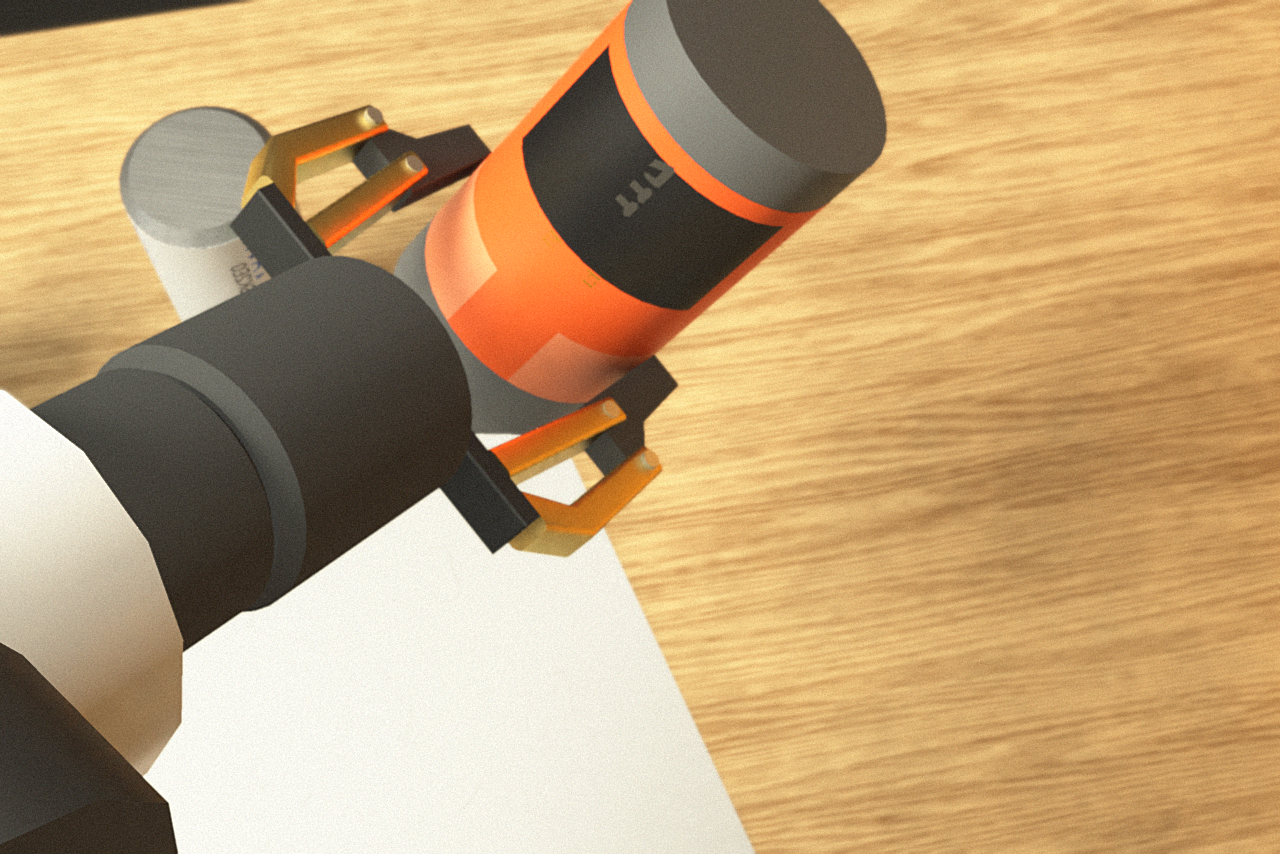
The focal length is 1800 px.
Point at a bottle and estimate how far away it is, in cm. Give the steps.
Position in the image: (641, 196)
Edge pixels: (543, 96), (718, 298)
Apparent size = sqrt((718 - 543)^2 + (298 - 96)^2) = 267 px
True size: about 6.2 cm
Depth = focal length * true size / apparent size = 1800 * 6.2 / 267 = 41.8 cm
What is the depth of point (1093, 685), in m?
0.653
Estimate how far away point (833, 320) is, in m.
0.710
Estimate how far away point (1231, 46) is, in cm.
76.2
